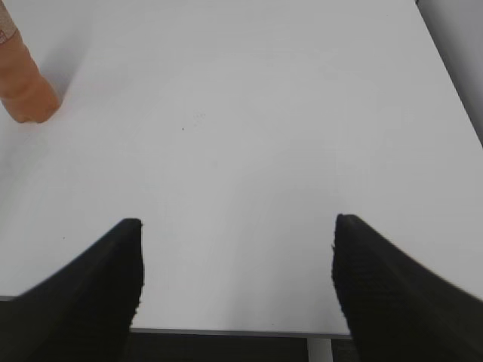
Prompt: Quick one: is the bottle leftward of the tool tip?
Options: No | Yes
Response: Yes

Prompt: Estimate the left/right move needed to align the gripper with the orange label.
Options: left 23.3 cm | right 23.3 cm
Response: left 23.3 cm

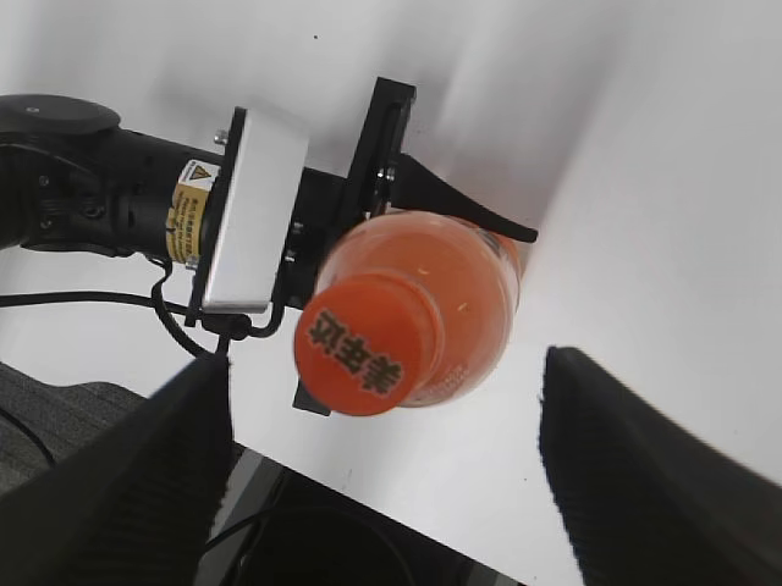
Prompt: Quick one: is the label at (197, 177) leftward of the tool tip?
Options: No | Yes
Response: Yes

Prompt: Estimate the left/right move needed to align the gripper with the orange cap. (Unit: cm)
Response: Left 0.4 cm

